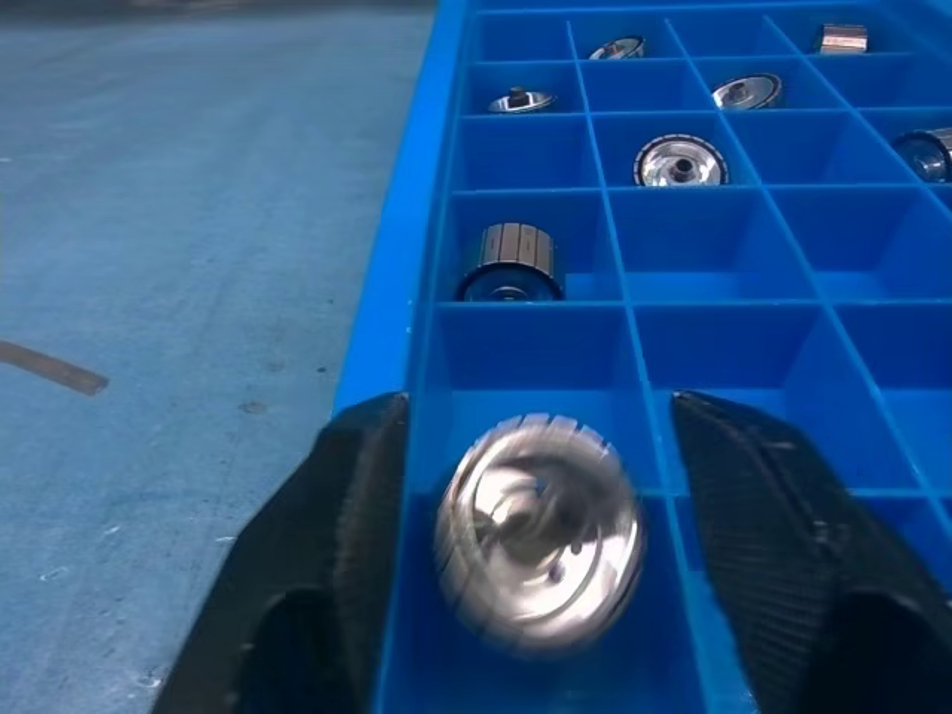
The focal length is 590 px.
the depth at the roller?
Roughly 4.4 inches.
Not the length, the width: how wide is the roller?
1.5 inches wide.
